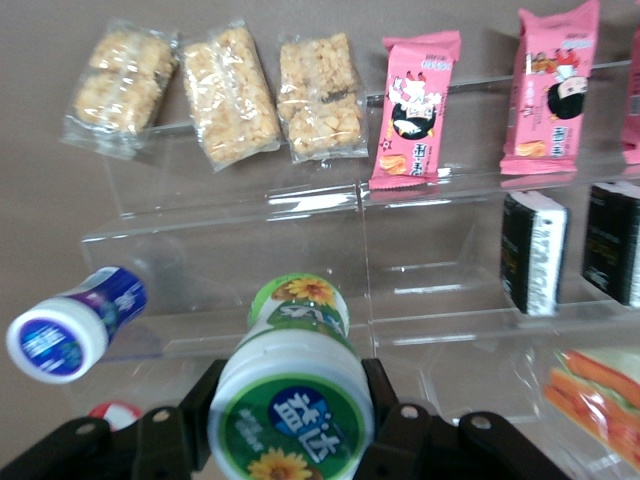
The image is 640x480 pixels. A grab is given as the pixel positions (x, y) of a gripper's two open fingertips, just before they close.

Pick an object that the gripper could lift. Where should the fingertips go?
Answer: [[365, 121], [447, 127]]

